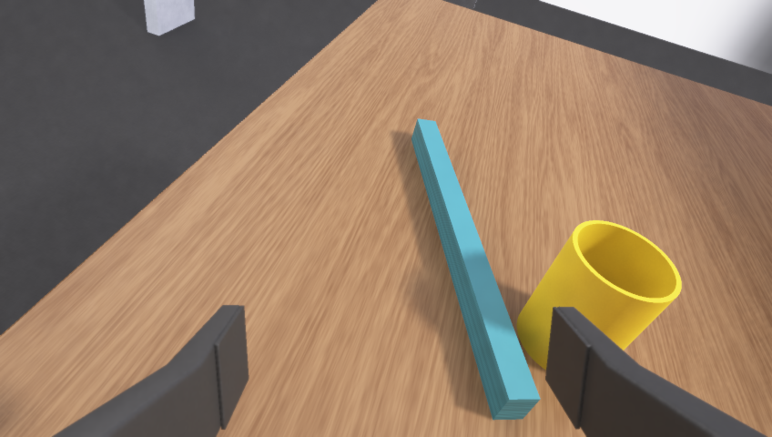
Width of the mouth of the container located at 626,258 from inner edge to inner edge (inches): 1.7
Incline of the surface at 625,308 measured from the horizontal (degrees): 90
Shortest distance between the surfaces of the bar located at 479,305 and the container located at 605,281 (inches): 0.5
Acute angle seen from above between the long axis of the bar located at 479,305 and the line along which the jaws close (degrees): 83
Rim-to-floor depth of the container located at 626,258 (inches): 2.3
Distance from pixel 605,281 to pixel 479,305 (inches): 2.3
